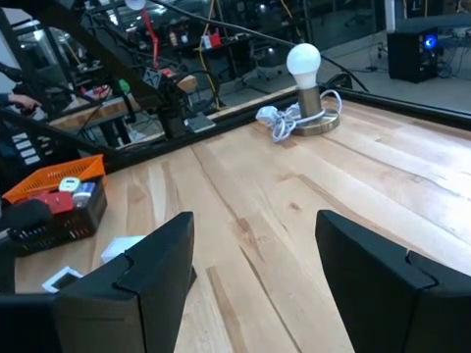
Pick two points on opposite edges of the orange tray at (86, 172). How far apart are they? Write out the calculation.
Real span ≈ 17.3 cm
Edges: (8, 191), (102, 162)
Span in pixels = √((102 − 8)² + (191 − 162)²) = 98 px
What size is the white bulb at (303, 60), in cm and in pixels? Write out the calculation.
Real span ≈ 8.0 cm
Edges: (303, 43), (303, 88)
Span in pixels = 88 − 43 = 45 px
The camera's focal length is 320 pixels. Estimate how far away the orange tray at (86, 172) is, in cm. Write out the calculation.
Distance from the camera = focal length × real span ÷ span in pixels = 320 × 17.3 ÷ 98 = 56.5 cm
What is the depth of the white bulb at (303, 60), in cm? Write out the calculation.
Distance from the camera = focal length × real span ÷ span in pixels = 320 × 8.0 ÷ 45 = 56.9 cm
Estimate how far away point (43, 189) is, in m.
0.54
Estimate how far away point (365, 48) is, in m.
4.45
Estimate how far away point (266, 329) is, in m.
0.25
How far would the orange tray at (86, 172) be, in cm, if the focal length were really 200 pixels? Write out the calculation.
Distance from the camera = focal length × real span ÷ span in pixels = 200 × 17.3 ÷ 98 = 35.3 cm
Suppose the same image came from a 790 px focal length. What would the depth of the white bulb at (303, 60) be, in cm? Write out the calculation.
Distance from the camera = focal length × real span ÷ span in pixels = 790 × 8.0 ÷ 45 = 140.4 cm
